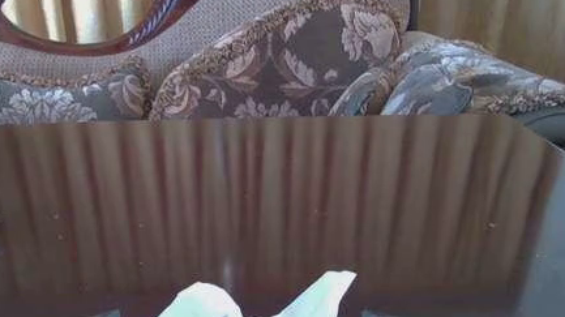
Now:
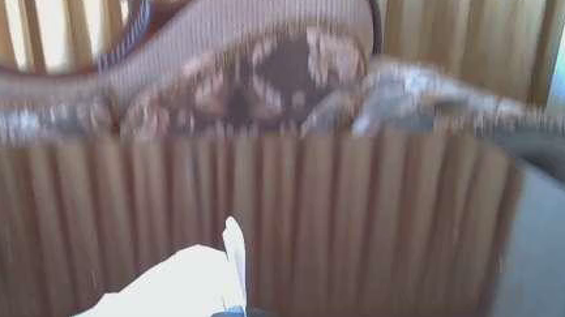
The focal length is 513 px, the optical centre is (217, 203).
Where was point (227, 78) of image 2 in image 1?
[259, 55]
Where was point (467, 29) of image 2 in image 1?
[509, 0]
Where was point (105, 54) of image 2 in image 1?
[136, 27]
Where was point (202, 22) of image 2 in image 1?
out of view
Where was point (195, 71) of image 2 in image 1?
[226, 47]
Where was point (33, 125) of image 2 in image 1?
[66, 102]
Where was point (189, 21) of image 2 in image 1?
out of view
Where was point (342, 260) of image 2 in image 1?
[373, 241]
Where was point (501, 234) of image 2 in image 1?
[534, 217]
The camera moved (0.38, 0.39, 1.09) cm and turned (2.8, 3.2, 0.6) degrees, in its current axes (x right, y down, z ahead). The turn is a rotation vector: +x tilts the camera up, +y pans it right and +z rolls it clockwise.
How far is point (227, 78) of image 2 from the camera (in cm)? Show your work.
Match in image 1: (259, 55)
Lens distortion: small
Without the rotation = (259, 55) rotated by (-2.8, -3.2, -0.6) degrees = (229, 82)
Parallax in y = 82 - 78 = 4 px, too small to triangulate
Depth by eye ≈ 145.3 cm
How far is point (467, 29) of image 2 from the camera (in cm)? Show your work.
Match in image 1: (509, 0)
Lens distortion: small
Without the rotation = (509, 0) rotated by (-2.8, -3.2, -0.6) degrees = (466, 31)
Parallax in y = 31 - 29 = 2 px, too small to triangulate
Depth by eye ≈ 221.7 cm
